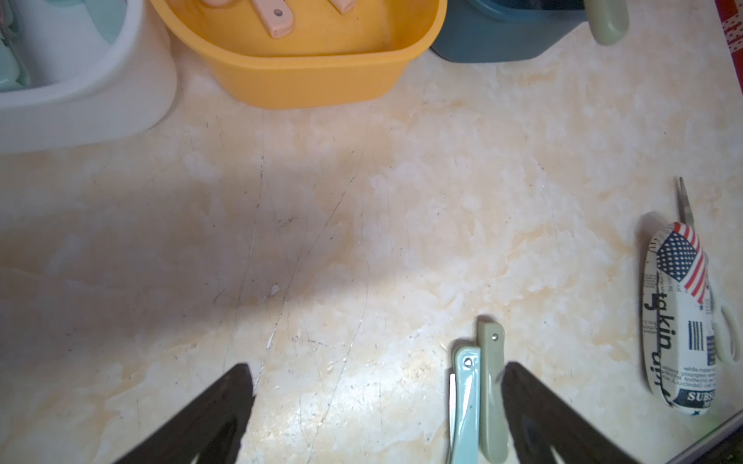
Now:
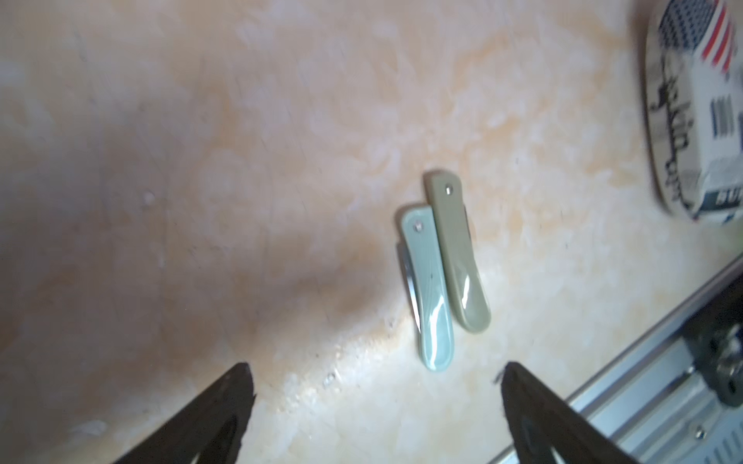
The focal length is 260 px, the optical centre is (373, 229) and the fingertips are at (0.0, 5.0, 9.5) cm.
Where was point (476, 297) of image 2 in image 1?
[500, 434]
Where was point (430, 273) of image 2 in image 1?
[469, 404]
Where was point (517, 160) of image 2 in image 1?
[546, 321]
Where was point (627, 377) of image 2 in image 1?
out of view
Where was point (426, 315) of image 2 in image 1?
[459, 438]
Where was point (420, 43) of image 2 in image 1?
[493, 218]
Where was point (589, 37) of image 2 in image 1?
[608, 240]
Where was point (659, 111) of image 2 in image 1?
[651, 310]
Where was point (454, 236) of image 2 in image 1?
[493, 377]
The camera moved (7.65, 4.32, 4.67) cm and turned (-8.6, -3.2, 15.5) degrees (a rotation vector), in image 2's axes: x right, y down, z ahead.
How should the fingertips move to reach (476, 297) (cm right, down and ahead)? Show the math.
In image 1: (500, 434)
Lens distortion: small
Without the rotation = (500, 434) rotated by (8.6, 3.2, -15.5) degrees = (549, 344)
Disparity in x = 549 − 476 = 73 px
Pixels from centre = 549 − 373 = 176 px
Depth = (focal length × move right − pixels from centre × move ahead) / disparity = (260 × 7.65 − 176 × 4.67) / 73 = (1989 − 821.92) / 73 = 1167.08 / 73 = 16.0 cm
Right of the camera ≈ 6.3 cm
Down from the camera ≈ 4.0 cm
Offset = (right, down, depth) − fingertips = (6.3, 4.0, 16.0) − (0.0, 5.0, 9.5) = (6.3, -1.0, 6.5) cm
Would closing now pinch that exact spot? no
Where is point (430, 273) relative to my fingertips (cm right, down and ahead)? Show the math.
In image 1: (469, 404)
Lens distortion: small
Without the rotation = (469, 404) rotated by (8.6, 3.2, -15.5) degrees = (514, 325)
Disparity in x = 514 − 430 = 84 px
Pixels from centre = 514 − 373 = 141 px
Depth = (focal length × move right − pixels from centre × move ahead) / disparity = (260 × 7.65 − 141 × 4.67) / 84 = (1989 − 658.47) / 84 = 1330.53 / 84 = 15.8 cm
Right of the camera ≈ 3.4 cm
Down from the camera ≈ 2.5 cm
Offset = (right, down, depth) − fingertips = (3.4, 2.5, 15.8) − (0.0, 5.0, 9.5) = (3.4, -2.5, 6.3) cm
Would closing now pinch that exact spot? no
